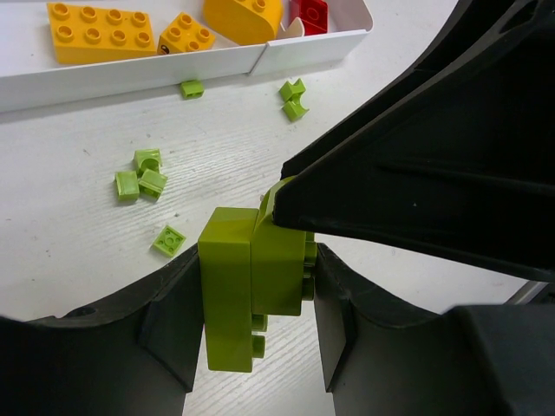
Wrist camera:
Which edge of the photo, left or right, is the green brick at <126, 179> nearer to?
Answer:
Left.
If y grows downward from the top of the photo, does the green brick at <126, 179> have a smaller y than the yellow brick at <89, 35>?
Answer:
No.
